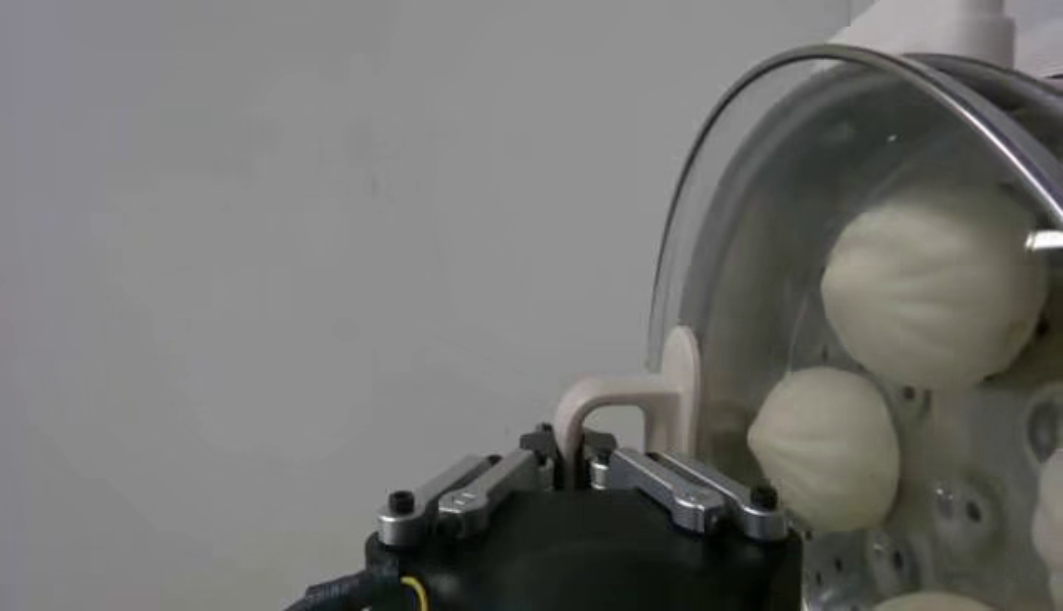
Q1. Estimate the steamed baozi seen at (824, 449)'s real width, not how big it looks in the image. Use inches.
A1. 2.4 in

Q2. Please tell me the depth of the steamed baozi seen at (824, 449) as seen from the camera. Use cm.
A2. 23.7 cm

